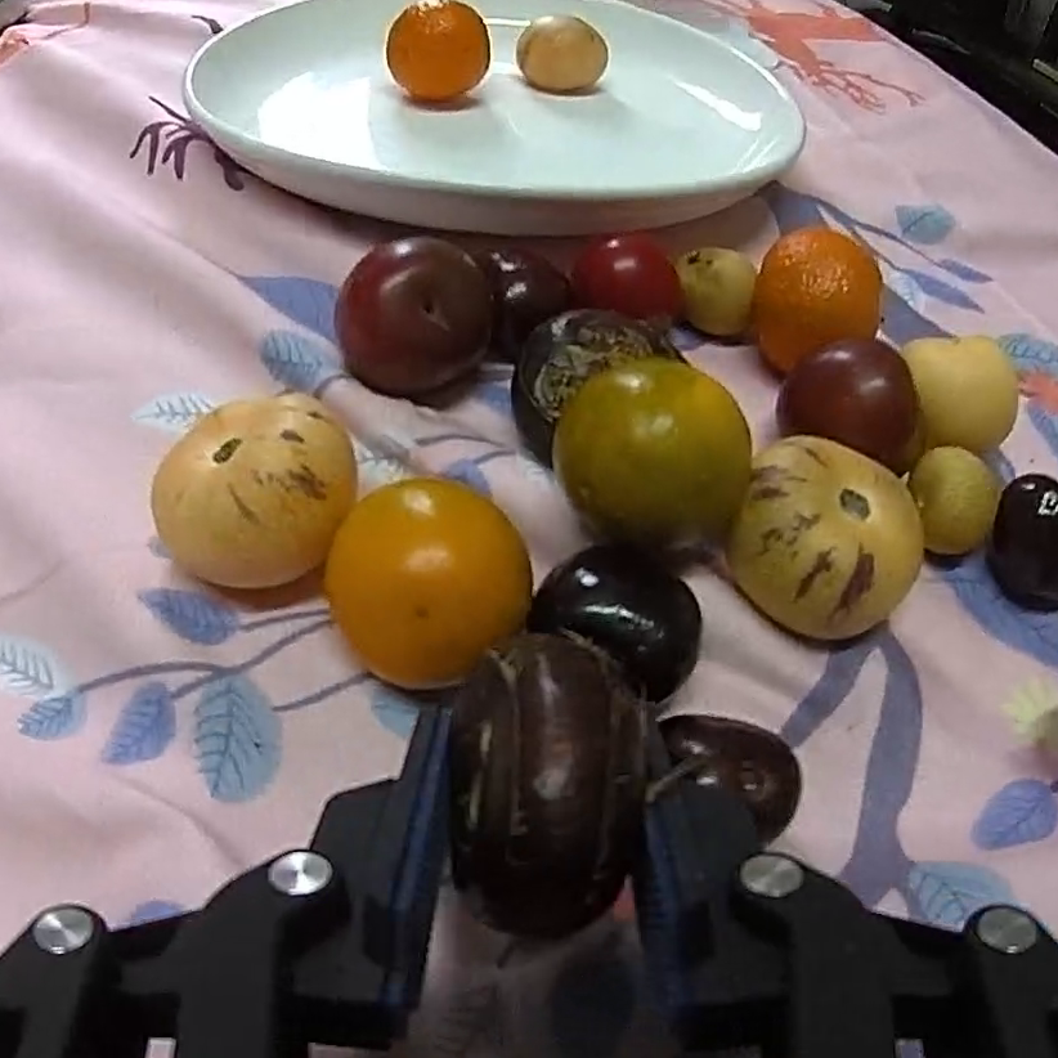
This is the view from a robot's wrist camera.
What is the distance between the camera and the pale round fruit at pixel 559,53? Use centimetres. 31.0 cm
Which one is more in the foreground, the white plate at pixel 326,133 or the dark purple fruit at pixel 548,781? The dark purple fruit
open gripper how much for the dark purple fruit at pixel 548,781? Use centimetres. 2.5 cm
